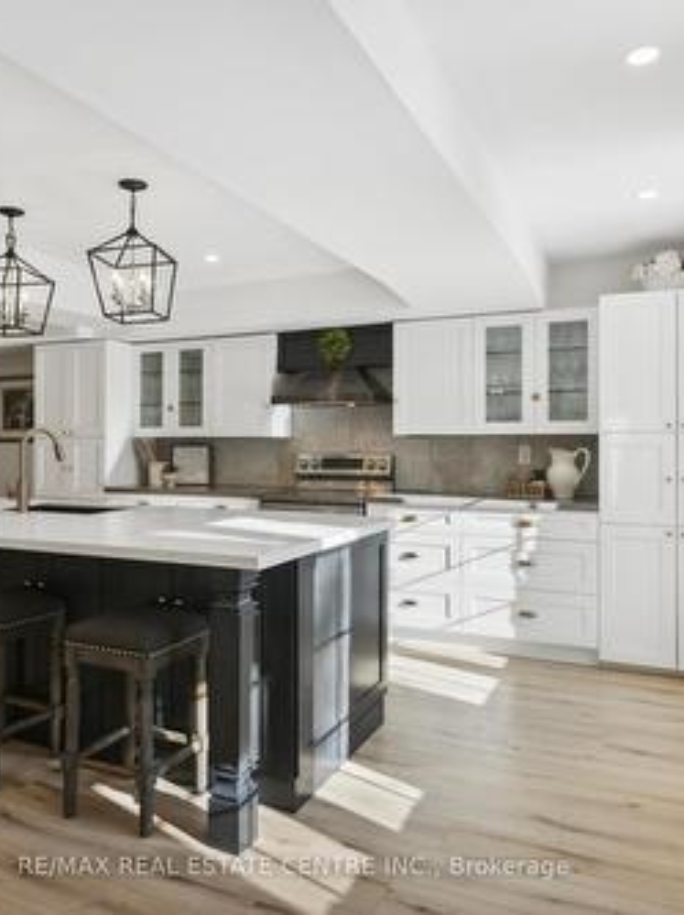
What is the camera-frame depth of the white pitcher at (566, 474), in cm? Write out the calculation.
Edges: (567, 448), (567, 502)
Physical span parallel to the image plane ≈ 34.6 cm
Span in the image = 502 - 448 = 54 px
Focal length ≈ 730 px
Depth = focal length · physical span / span in the image = 730 · 34.6 / 54 = 467.7 cm
